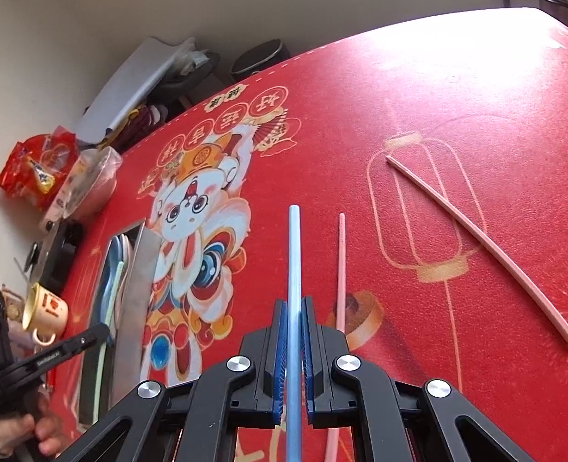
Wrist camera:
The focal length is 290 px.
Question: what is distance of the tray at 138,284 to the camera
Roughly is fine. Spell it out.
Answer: thirty-one centimetres

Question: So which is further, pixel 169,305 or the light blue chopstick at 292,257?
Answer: pixel 169,305

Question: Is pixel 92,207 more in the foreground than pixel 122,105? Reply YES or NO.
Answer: YES

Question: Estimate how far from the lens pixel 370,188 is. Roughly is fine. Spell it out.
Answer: twenty-five centimetres

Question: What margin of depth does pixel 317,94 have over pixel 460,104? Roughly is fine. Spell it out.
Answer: twelve centimetres

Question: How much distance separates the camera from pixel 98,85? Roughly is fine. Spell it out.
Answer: ninety-four centimetres

